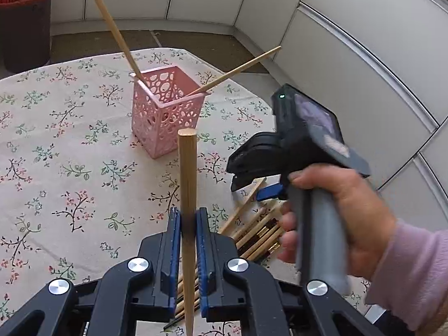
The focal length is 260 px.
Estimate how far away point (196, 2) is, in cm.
112.8
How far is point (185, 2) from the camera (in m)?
1.11
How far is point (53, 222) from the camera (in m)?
0.26
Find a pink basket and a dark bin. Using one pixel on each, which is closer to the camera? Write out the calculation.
Pink basket: at (163, 109), depth ≈ 29.1 cm
Dark bin: at (19, 14), depth ≈ 61.6 cm
Depths: 29.1 < 61.6
Closer: pink basket
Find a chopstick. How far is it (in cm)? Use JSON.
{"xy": [113, 27], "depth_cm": 27.1}
